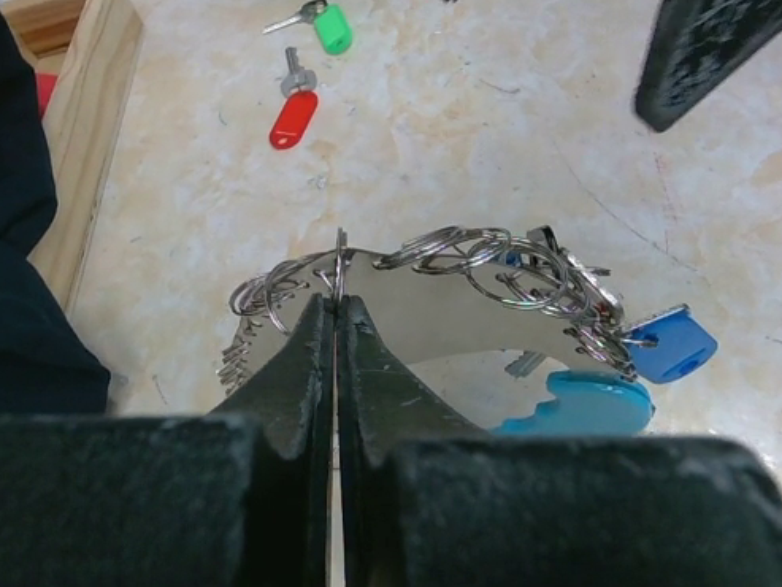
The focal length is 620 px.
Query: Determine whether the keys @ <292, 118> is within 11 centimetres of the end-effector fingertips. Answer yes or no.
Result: no
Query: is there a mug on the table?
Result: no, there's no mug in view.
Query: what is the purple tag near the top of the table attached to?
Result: there's no purple tag up there, but there are a green one and a red one, each with a key.
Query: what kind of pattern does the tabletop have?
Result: mottled, marble-like cream and tan
